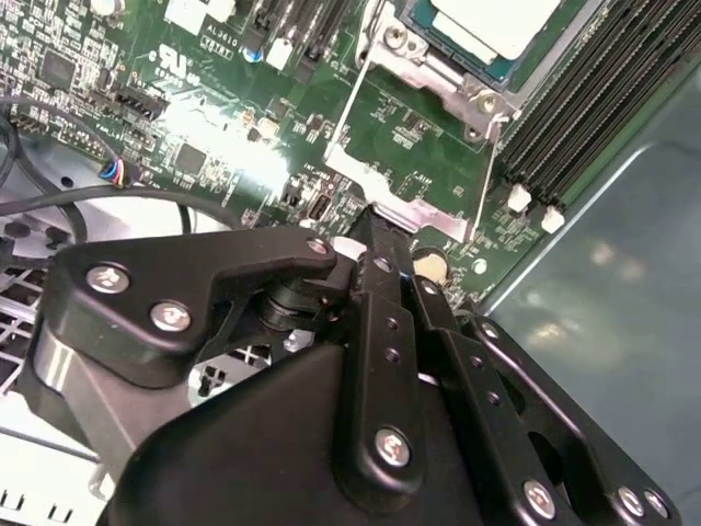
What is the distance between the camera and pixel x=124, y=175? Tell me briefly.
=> Pixel x=124, y=175 appears at a camera distance of 7 in.
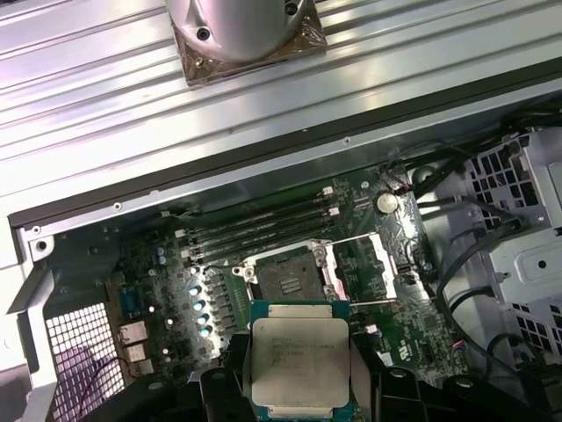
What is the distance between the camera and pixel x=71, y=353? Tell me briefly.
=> Pixel x=71, y=353 appears at a camera distance of 10 in.
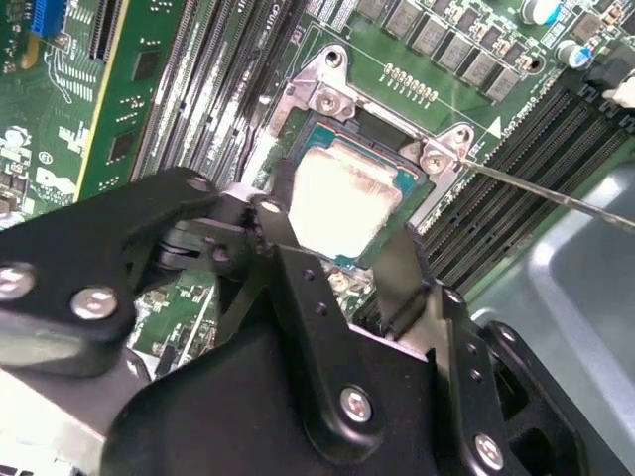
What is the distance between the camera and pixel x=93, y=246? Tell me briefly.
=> Pixel x=93, y=246 appears at a camera distance of 3 in.
